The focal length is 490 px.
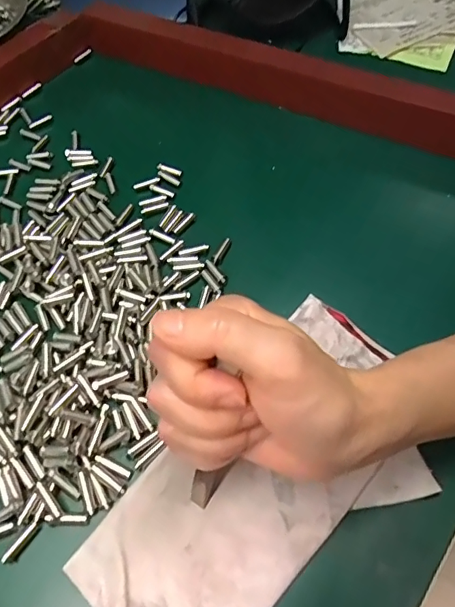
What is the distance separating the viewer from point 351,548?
249 millimetres

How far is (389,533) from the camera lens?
25.1 centimetres

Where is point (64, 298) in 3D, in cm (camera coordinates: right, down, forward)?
(-10.4, -0.3, 30.6)

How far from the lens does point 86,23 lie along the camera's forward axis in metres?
0.414

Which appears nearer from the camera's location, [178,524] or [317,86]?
[178,524]

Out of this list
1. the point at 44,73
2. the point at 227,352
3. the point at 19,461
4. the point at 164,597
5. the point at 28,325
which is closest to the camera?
the point at 227,352

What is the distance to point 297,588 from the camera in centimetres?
23.9

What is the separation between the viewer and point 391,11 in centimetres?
46.1

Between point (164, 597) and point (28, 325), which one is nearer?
point (164, 597)

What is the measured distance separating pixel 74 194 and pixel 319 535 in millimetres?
272

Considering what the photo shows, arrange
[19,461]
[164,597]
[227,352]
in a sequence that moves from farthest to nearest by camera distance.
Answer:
[19,461], [164,597], [227,352]

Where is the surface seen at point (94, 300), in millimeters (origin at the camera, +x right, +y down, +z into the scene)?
(-86, -3, 310)

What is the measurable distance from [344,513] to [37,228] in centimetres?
26.1

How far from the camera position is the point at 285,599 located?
0.236m

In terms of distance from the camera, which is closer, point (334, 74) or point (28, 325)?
point (28, 325)

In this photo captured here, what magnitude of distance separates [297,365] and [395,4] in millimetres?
451

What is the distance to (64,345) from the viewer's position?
293mm

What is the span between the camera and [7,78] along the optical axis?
0.404 metres

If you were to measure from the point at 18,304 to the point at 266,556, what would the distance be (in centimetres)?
20.6

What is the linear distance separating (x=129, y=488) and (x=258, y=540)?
0.069 m

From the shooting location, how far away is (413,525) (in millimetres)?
252

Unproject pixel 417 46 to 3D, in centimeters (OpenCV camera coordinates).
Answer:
(17.2, -23.3, 43.4)

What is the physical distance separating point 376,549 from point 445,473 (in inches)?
2.01
